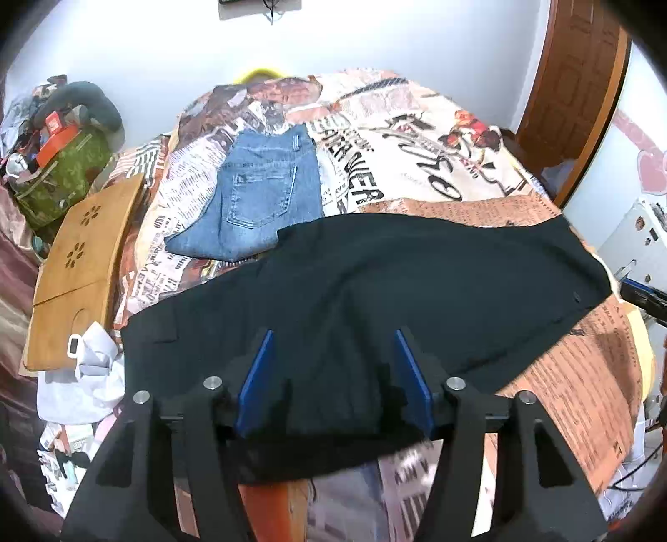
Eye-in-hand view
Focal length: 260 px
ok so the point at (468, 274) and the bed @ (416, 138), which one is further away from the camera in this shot The bed @ (416, 138), I'd say.
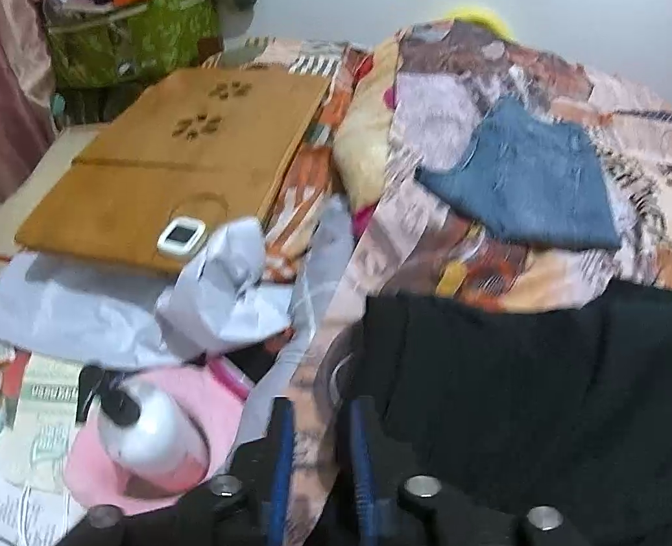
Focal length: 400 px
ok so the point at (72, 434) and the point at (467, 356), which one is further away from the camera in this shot The point at (72, 434), I'd say.
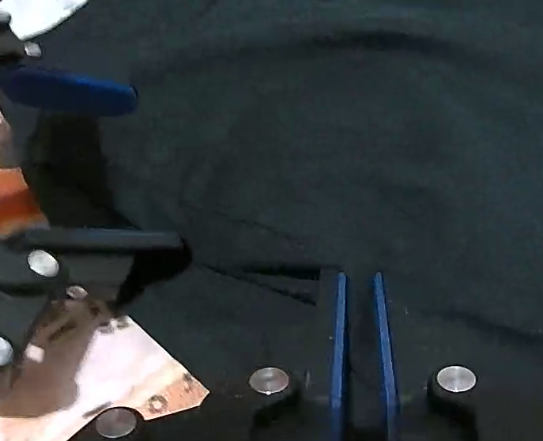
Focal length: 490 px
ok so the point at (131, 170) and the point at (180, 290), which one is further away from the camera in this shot The point at (131, 170), I'd say.
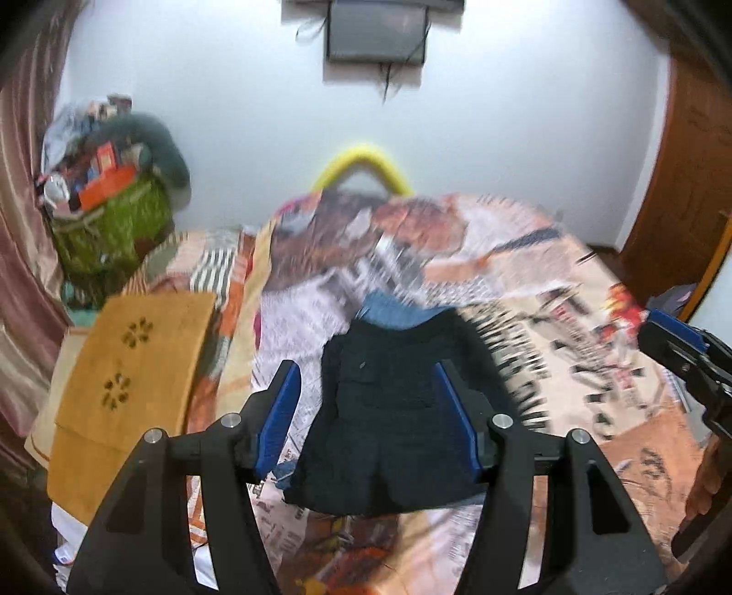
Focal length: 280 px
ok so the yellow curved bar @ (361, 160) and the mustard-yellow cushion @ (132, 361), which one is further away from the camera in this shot The yellow curved bar, I'd say.
